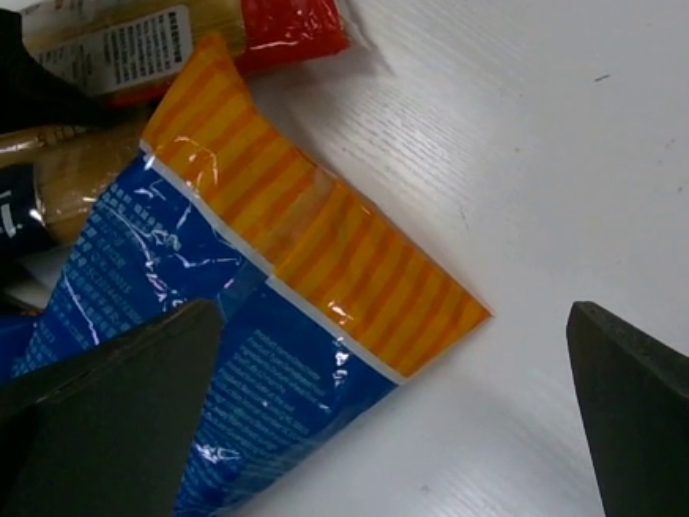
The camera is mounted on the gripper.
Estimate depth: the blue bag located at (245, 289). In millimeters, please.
268 mm.
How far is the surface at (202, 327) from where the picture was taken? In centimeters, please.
14.5 cm.
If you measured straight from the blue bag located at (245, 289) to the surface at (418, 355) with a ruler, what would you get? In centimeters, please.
8.6 cm.
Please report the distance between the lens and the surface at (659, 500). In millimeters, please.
91 mm.
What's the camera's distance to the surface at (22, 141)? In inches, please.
13.3 in.
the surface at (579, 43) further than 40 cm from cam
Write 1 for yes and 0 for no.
0
